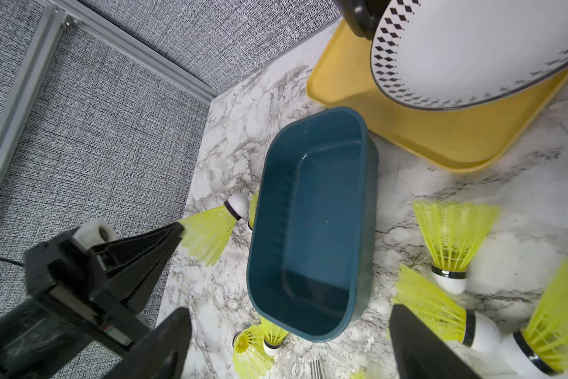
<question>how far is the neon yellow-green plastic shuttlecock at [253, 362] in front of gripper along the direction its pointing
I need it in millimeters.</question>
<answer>Still 130 mm.</answer>
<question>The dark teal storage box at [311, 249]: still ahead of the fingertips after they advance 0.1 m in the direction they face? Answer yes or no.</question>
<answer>yes</answer>
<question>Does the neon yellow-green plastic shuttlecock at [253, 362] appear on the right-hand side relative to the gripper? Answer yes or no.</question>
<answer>no</answer>
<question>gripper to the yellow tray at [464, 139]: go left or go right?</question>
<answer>Right, as far as I can tell.</answer>
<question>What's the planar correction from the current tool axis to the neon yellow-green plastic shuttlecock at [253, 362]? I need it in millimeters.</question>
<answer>Shift 54 mm left and 267 mm down.</answer>
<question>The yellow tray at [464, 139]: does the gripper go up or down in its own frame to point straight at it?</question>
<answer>In gripper coordinates, the vertical direction toward the yellow tray at [464, 139] is up.</answer>
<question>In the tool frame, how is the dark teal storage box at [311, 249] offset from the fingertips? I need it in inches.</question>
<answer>The gripper should go 1.2 in right, 5.0 in down and 7.8 in forward.</answer>
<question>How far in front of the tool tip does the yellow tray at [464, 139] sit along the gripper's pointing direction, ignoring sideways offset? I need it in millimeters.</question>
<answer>Roughly 169 mm ahead of the tips.</answer>
